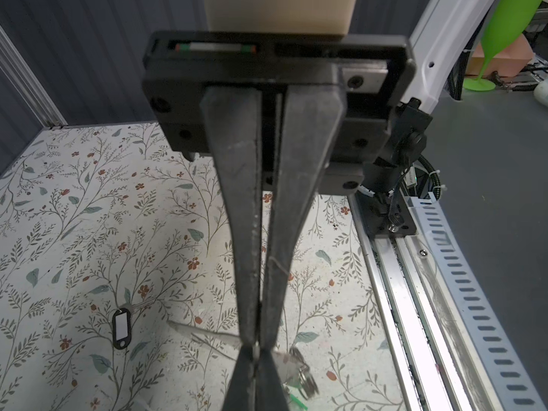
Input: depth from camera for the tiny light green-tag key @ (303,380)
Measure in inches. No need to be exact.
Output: Approx. 11 inches.
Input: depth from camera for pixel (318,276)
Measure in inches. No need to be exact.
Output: Approx. 14 inches.
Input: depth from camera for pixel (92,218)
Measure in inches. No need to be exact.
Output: Approx. 17 inches.
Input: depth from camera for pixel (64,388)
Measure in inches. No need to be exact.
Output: Approx. 11 inches.
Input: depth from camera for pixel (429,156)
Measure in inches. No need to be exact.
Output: Approx. 20 inches.
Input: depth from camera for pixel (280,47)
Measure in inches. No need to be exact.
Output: Approx. 4 inches.
